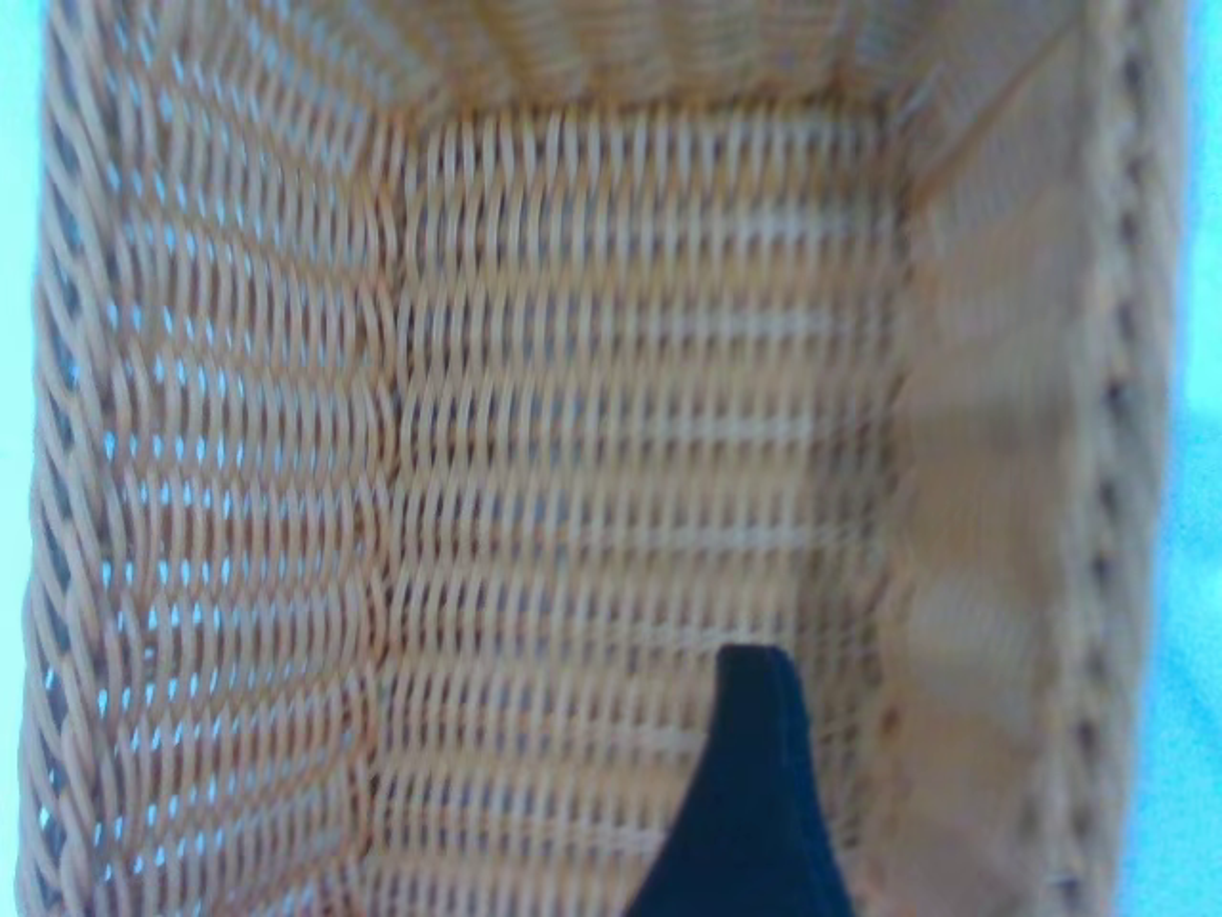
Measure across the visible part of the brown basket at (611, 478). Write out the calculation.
True size ≈ 19.2 cm
Edges: (35, 458), (1163, 458)
Size in pixels = 1163 - 35 = 1128 px
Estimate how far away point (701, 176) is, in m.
0.283
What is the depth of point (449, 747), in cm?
29.3
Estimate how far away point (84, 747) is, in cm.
21.8
